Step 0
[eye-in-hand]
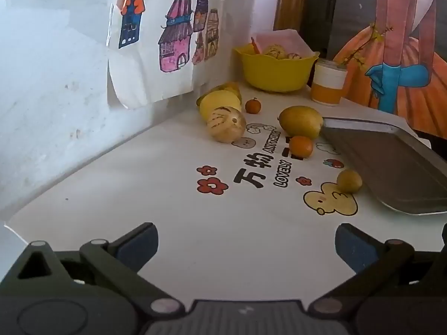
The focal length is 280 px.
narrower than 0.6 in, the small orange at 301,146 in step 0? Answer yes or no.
no

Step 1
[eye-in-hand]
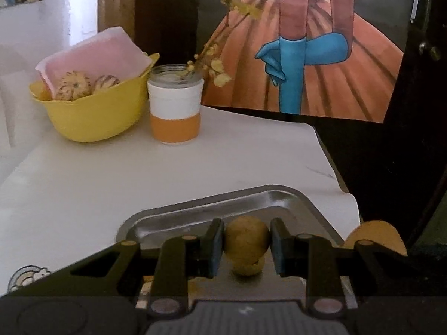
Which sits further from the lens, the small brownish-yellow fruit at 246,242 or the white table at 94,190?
white table

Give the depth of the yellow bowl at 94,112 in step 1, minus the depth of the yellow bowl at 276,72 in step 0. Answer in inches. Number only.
-11.2

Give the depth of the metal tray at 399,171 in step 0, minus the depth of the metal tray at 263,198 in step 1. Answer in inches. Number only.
2.3

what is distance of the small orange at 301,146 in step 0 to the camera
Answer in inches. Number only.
14.1

